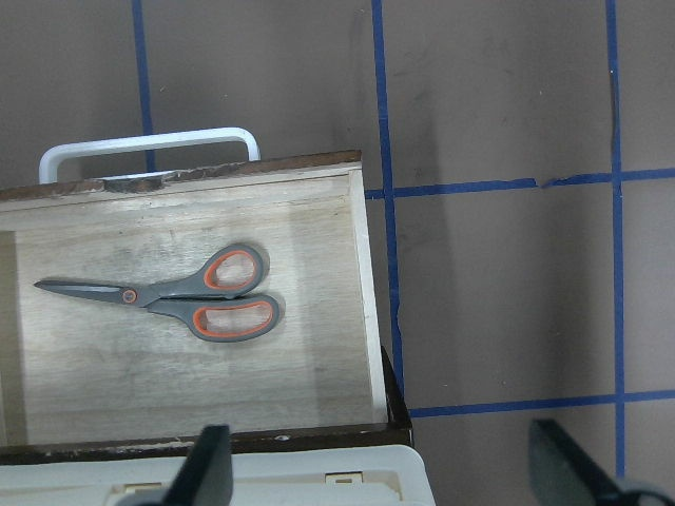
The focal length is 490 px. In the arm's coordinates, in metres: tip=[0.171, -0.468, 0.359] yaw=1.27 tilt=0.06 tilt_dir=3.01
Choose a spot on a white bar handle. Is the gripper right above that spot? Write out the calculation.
White bar handle: pixel (158, 141)
Where the gripper would land: (359, 314)
Offset right in the picture ≈ -0.154 m
Offset up in the picture ≈ 0.142 m
Picture right, in the arm's axes = (cos(yaw), sin(yaw)) = (cos(1.27), sin(1.27)) = (0.296, 0.955)
Picture up, in the arm's axes = (-sin(yaw), cos(yaw)) = (-0.955, 0.296)
Move = offset right × picture right + offset up × picture up = -0.154 × (0.296, 0.955) + 0.142 × (-0.955, 0.296) = (-0.181, -0.105) m
Goal = tip + move = (0.171, -0.468) + (-0.181, -0.105) = (-0.010, -0.573) m
Length of the move = √((-0.181)² + (-0.105)²) = 0.209 m
Lined up (within 0.02 m)? 0.209 ≥ 0.02, so no
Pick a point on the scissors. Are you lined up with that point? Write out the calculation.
Scissors: pixel (203, 299)
Where the gripper would land: (359, 314)
Offset right in the picture ≈ -0.129 m
Offset up in the picture ≈ 0.014 m
Picture right, in the arm's axes = (cos(yaw), sin(yaw)) = (cos(1.27), sin(1.27)) = (0.296, 0.955)
Picture up, in the arm's axes = (-sin(yaw), cos(yaw)) = (-0.955, 0.296)
Move = offset right × picture right + offset up × picture up = -0.129 × (0.296, 0.955) + 0.014 × (-0.955, 0.296) = (-0.052, -0.119) m
Goal = tip + move = (0.171, -0.468) + (-0.052, -0.119) = (0.119, -0.587) m
Length of the move = √((-0.052)² + (-0.119)²) = 0.130 m
Lined up (within 0.02 m)? 0.130 ≥ 0.02, so no
